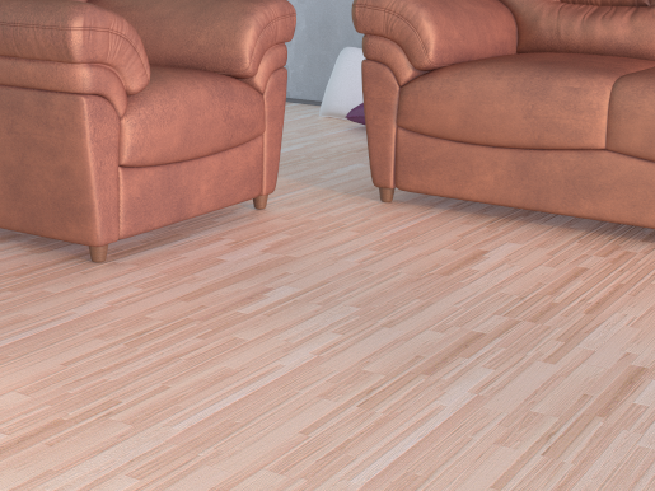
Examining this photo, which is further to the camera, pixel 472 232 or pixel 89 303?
pixel 472 232

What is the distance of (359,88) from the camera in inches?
198

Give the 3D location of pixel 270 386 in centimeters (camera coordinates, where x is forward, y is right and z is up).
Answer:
(202, -10, -25)

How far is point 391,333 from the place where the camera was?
2304 mm

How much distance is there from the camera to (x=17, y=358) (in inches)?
83.2

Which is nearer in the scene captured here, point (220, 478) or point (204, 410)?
point (220, 478)

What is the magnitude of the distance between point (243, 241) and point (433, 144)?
69 centimetres

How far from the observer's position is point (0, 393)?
6.40 feet

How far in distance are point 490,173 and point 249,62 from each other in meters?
0.76

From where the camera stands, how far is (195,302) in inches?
97.0

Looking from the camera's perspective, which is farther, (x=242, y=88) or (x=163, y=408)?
(x=242, y=88)

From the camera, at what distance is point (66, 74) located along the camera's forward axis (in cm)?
254

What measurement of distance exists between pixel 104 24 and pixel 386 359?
103cm

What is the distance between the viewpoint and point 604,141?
305 cm

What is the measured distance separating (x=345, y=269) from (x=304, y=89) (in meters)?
2.93

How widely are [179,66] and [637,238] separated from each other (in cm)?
137

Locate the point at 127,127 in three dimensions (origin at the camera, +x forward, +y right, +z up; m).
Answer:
(2.68, -0.48, 0.28)

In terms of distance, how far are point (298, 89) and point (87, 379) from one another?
3.70 metres

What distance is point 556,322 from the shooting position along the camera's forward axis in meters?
2.40

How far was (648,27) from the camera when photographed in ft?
11.5

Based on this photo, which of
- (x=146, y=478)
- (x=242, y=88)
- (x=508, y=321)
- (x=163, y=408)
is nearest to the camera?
(x=146, y=478)

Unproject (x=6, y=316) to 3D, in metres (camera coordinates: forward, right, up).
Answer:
(2.34, -0.66, -0.14)

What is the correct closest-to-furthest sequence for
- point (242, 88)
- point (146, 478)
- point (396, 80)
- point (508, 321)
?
1. point (146, 478)
2. point (508, 321)
3. point (242, 88)
4. point (396, 80)
